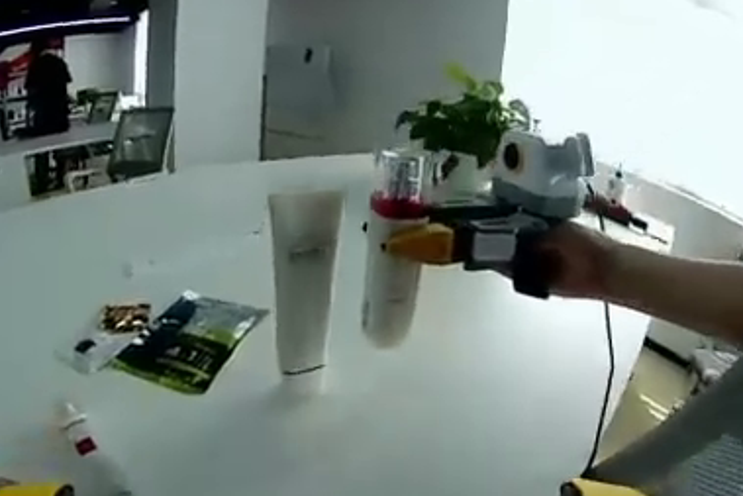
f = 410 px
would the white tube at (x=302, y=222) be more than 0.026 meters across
yes
